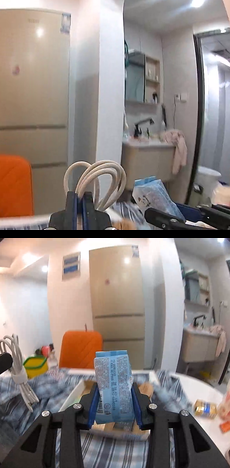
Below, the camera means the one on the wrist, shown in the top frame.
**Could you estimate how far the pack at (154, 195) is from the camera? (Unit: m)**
0.20 m

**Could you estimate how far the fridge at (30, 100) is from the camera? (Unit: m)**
1.00 m

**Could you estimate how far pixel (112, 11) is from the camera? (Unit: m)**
1.43 m

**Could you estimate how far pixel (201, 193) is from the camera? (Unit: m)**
2.13 m

